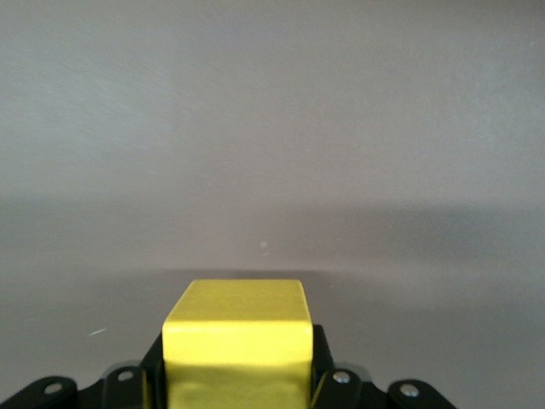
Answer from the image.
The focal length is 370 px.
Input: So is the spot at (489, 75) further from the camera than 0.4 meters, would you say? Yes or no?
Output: no
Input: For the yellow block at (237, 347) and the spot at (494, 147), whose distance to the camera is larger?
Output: the spot at (494, 147)
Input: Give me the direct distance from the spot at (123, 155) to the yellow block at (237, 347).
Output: roughly 0.125 meters
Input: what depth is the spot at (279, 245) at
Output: roughly 0.204 meters
